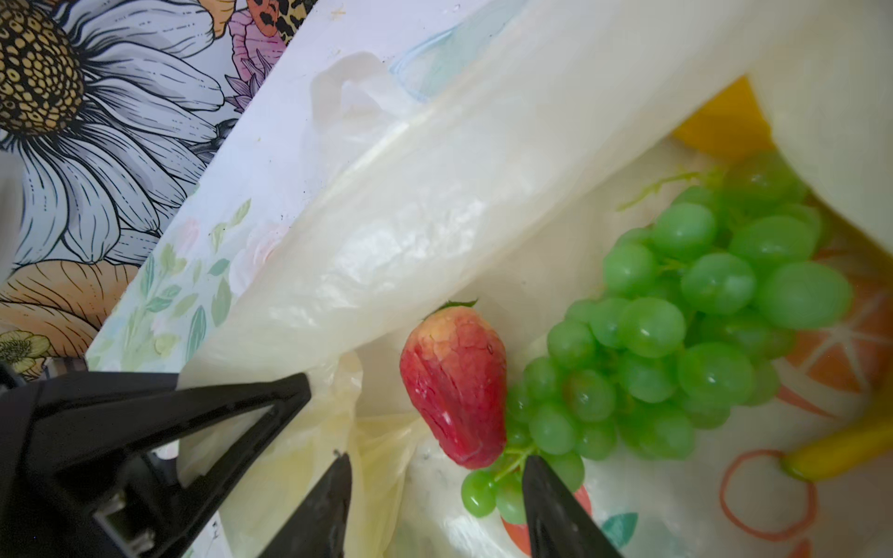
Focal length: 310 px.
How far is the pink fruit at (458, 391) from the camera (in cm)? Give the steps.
True span: about 4.4 cm
Edges: (422, 415), (505, 360)
Span in the image = sqrt((505 - 422)^2 + (415 - 360)^2) = 100 px
Depth = focal length * true span / span in the image = 310 * 4.4 / 100 = 13.6 cm
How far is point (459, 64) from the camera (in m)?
0.244
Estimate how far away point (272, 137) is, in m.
0.318
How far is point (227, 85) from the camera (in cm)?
38.4
